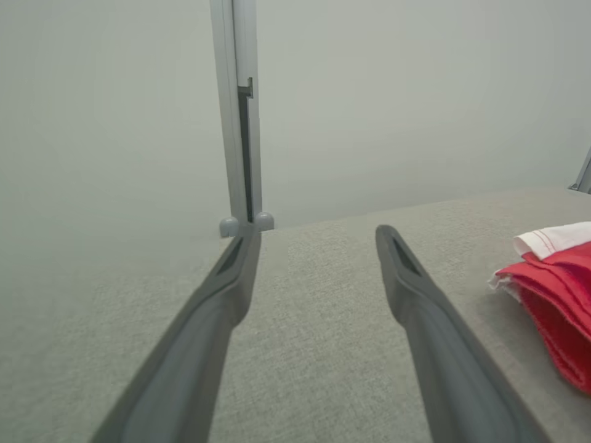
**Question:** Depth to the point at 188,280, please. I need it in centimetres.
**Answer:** 26.5 cm.

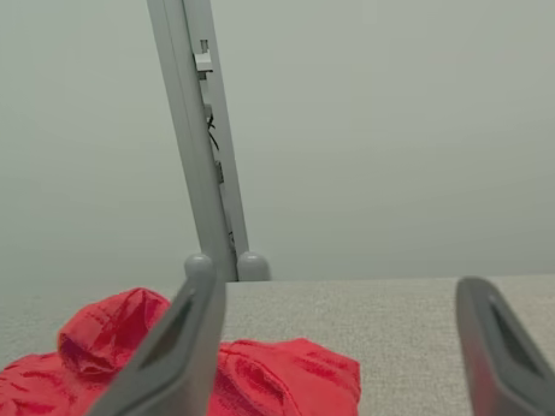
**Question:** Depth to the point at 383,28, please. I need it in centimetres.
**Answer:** 61.1 cm.

